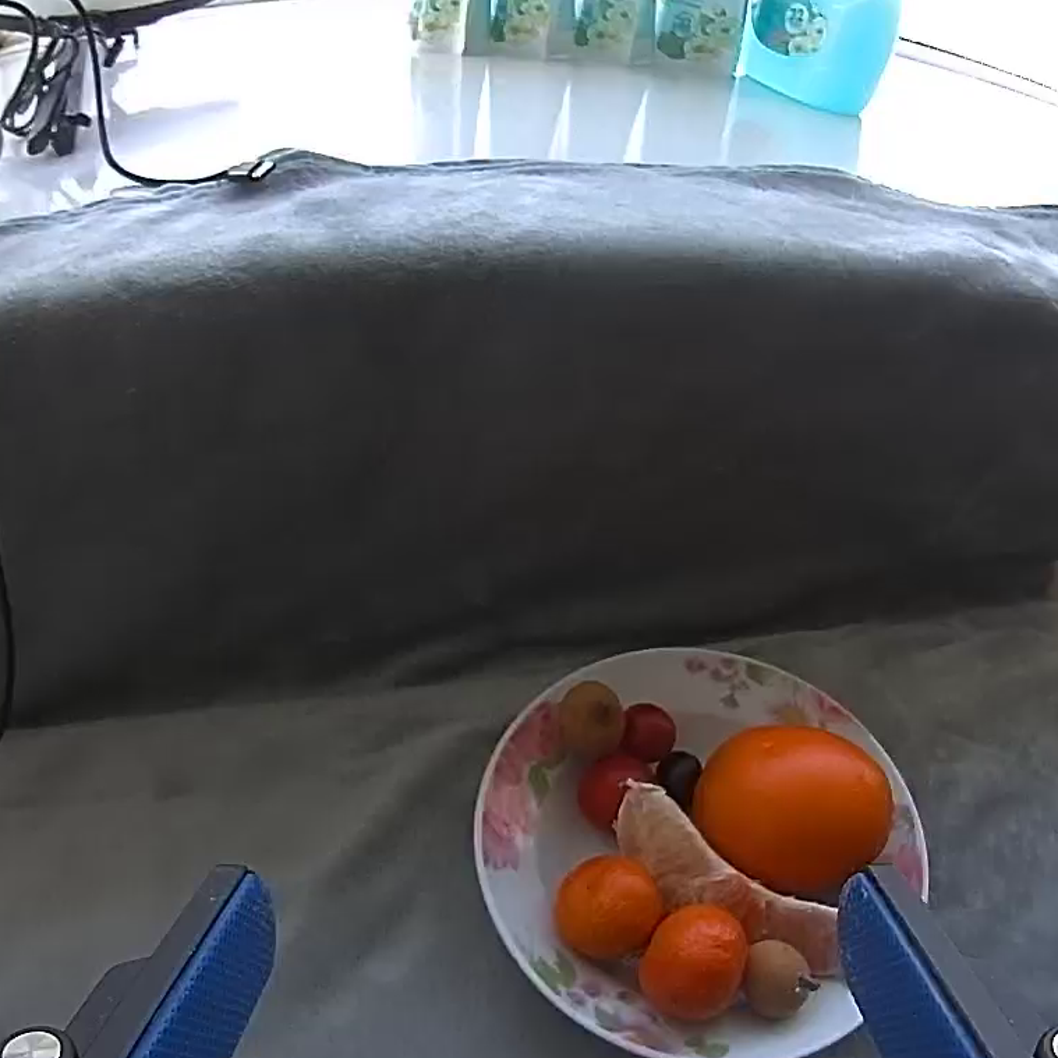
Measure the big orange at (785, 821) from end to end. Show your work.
Actual size ≈ 6.1 cm
Edge pixels: (757, 880), (830, 733)
Size in the image = √((830 − 757)² + (880 − 733)²) = 164 px
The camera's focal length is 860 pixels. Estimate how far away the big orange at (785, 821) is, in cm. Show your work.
Distance = focal length × actual size ÷ size in the image = 860 × 6.1 ÷ 164 = 32.0 cm
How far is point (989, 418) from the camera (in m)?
0.367
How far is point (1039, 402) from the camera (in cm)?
36.2
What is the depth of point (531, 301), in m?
0.277
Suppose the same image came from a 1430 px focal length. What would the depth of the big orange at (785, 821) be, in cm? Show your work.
Distance = focal length × actual size ÷ size in the image = 1430 × 6.1 ÷ 164 = 53.2 cm
